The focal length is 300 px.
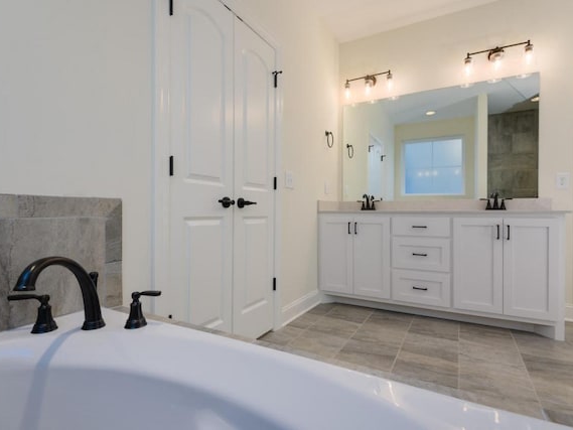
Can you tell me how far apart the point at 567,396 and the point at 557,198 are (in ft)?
5.20

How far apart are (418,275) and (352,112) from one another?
5.74 feet

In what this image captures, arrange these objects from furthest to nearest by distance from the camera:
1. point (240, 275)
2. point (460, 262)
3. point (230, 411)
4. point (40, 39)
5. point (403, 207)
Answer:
point (403, 207) > point (460, 262) > point (240, 275) > point (40, 39) > point (230, 411)

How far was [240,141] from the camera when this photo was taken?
186cm

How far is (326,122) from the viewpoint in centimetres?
293

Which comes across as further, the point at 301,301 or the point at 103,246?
the point at 301,301

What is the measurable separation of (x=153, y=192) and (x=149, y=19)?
0.74 m

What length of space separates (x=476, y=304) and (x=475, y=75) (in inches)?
76.2

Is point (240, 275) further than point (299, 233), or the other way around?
point (299, 233)

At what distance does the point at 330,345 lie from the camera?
6.25 feet

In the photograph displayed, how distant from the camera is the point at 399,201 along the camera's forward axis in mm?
2926

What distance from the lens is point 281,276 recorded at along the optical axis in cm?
226

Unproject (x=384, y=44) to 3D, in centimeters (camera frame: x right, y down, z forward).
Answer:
(97, -168, 298)

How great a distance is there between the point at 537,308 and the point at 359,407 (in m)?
2.12

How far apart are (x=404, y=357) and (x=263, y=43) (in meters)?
2.18

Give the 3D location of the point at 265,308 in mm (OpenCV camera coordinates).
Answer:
(-143, 645, 2089)

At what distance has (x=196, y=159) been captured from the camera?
1.55 metres

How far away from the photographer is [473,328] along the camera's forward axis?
218 cm

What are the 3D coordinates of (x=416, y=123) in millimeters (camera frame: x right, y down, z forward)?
(1252, -881, 2888)

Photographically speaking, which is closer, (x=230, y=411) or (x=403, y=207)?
(x=230, y=411)

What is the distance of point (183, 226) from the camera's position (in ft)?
4.90

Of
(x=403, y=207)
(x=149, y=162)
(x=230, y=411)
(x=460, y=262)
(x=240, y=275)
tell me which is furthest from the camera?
(x=403, y=207)

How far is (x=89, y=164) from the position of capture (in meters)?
1.10
